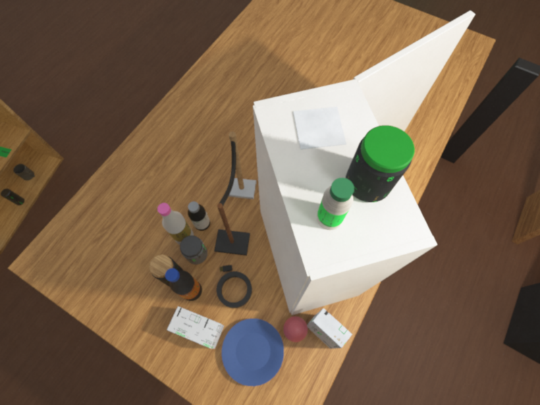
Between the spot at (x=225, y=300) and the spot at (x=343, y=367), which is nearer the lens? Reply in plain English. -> The spot at (x=225, y=300).
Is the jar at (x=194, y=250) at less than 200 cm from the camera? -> yes
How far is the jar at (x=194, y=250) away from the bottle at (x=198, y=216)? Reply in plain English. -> The distance is about 9.8 cm.
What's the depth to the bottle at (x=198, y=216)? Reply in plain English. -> The camera is 100.2 cm from the bottle at (x=198, y=216).
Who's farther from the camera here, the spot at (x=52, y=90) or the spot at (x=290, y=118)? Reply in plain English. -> It would be the spot at (x=52, y=90).
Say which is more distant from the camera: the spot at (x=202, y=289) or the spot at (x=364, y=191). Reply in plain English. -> The spot at (x=202, y=289) is the farther one.
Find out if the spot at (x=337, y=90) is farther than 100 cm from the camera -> no
